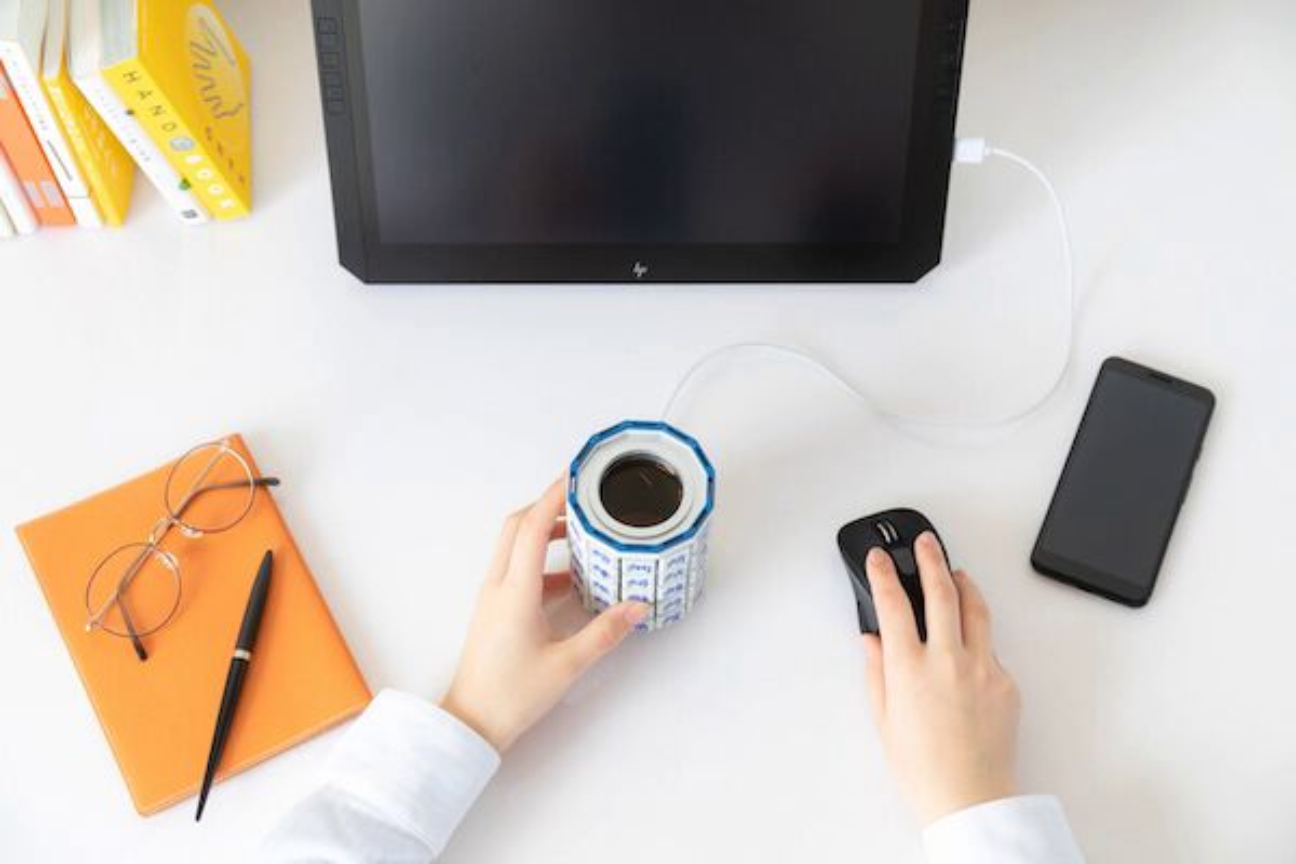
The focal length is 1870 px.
width of the black pen? Give it in centimetres. Just the number.

0.9

Using depth, how far is the white usb cable at pixel (908, 420) from the shirt cuff at pixel (413, 765)? Give it in centimetres. Just the number.

36.8

ok so the black pen or the eyeglasses, which is the big one

black pen

Width of the black smartphone please. Give it in centimetres. Just the number.

7.2

